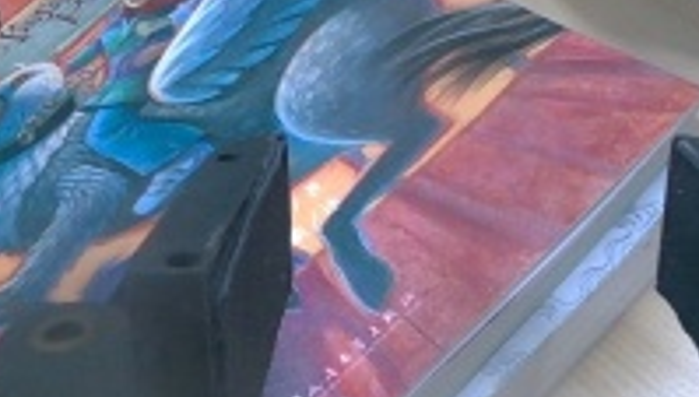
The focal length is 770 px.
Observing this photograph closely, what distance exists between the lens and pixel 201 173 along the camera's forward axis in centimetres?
9.4

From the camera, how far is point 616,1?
239mm

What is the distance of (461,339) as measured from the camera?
13.1 centimetres

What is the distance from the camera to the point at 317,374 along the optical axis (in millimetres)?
137

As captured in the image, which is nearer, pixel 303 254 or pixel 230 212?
pixel 230 212

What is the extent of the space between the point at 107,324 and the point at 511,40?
0.408 ft

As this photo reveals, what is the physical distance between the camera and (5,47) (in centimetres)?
23.7

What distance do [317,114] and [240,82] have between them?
0.028 meters

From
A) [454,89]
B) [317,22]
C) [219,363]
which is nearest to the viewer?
[219,363]

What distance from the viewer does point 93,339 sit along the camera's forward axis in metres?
0.067

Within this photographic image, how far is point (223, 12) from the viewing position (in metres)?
0.210

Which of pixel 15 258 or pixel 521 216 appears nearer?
pixel 521 216

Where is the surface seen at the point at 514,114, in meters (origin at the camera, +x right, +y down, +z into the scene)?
(0.034, -0.018, 0.156)

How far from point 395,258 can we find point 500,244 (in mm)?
20

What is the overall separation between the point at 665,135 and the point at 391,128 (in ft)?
0.186

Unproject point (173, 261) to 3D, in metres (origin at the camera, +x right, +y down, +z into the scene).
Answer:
(-0.016, 0.006, 0.075)

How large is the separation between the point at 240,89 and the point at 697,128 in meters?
0.123

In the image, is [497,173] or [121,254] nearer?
[497,173]

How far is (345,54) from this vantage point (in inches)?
7.26

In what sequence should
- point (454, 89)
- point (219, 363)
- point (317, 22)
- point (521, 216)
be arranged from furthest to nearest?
point (317, 22), point (454, 89), point (521, 216), point (219, 363)

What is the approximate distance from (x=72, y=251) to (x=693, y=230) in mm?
134

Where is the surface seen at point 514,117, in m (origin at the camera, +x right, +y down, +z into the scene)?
(0.034, -0.017, 0.155)

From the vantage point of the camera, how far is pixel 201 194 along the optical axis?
0.088m
